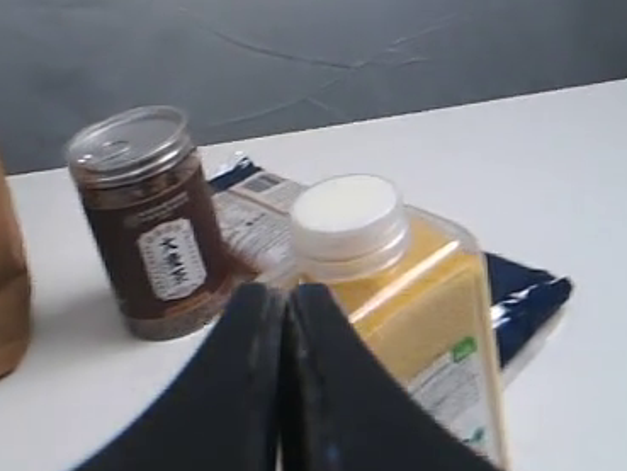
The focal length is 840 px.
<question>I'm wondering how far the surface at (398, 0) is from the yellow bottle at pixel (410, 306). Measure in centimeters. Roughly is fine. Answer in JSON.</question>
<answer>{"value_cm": 60}</answer>
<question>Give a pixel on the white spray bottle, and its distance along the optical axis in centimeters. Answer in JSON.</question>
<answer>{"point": null, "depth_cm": null}</answer>
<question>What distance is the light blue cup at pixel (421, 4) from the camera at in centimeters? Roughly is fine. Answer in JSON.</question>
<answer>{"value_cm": null}</answer>
